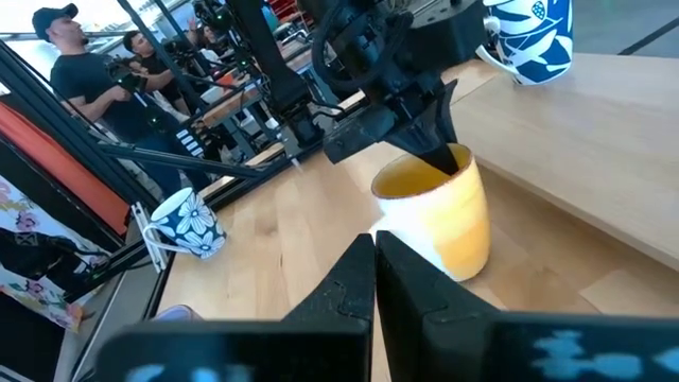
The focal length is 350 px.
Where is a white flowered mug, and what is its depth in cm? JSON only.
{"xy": [183, 218], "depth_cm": 55.0}
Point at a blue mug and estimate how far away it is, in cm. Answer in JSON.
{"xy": [534, 32], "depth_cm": 38.1}
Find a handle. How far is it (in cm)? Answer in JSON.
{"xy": [152, 226], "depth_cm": 55.5}
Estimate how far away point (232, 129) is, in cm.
218.9
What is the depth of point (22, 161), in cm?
305.3
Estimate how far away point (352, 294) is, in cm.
6.6
